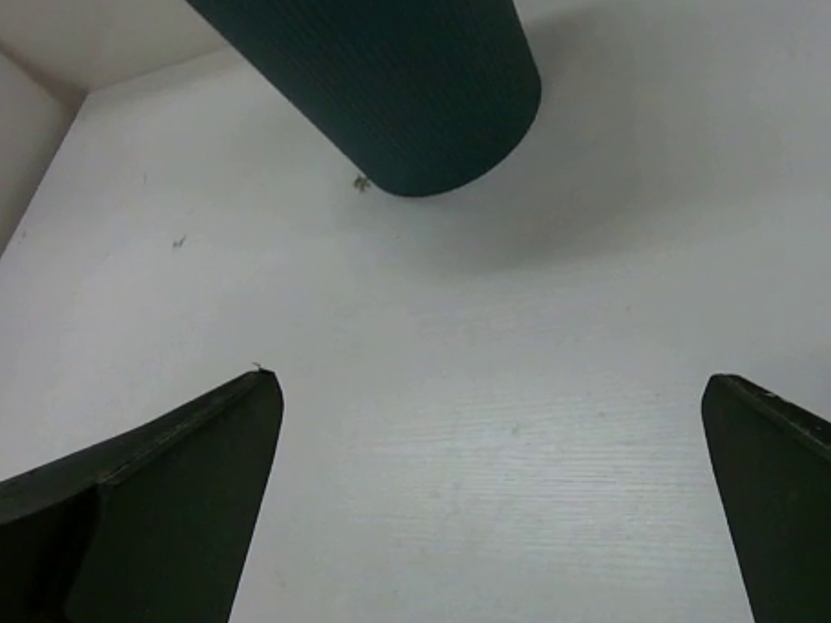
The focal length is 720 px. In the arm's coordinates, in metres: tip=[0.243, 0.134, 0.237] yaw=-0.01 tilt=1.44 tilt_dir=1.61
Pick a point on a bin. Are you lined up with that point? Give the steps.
Bin: at (389, 55)
Going straight down, the gripper lands at: (687, 594)
Gap right in the image ≈ -0.115 m
Gap up in the image ≈ 0.296 m
Image right, in the arm's axes = (cos(yaw), sin(yaw)) = (cos(-0.01), sin(-0.01)) = (1.000, -0.010)
Image up, in the arm's axes = (-sin(yaw), cos(yaw)) = (0.010, 1.000)
Move = gap right × image right + gap up × image up = -0.115 × (1.000, -0.010) + 0.296 × (0.010, 1.000) = (-0.112, 0.297) m
Goal = tip + move = (0.243, 0.134) + (-0.112, 0.297) = (0.131, 0.431) m
Distance to move = √((-0.112)² + 0.297²) = 0.317 m
Lined up (within 0.02 m)? 0.317 ≥ 0.02, so no
